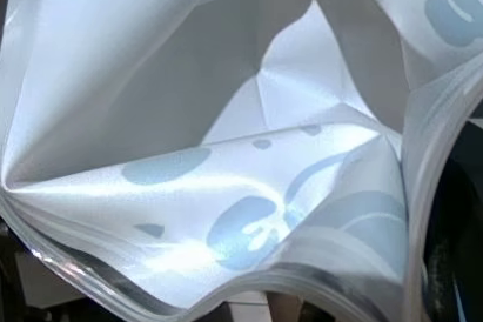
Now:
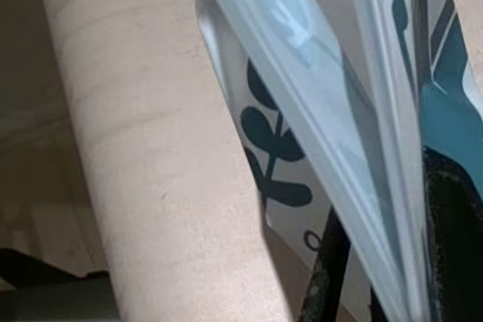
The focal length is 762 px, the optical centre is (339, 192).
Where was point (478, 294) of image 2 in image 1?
on the gripper
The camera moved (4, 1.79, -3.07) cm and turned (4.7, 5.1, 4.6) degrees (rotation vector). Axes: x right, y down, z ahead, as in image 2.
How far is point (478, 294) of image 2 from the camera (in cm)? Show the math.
In image 1: it moves with the camera, so can't triangulate
Estimated depth ≈ 8.9 cm
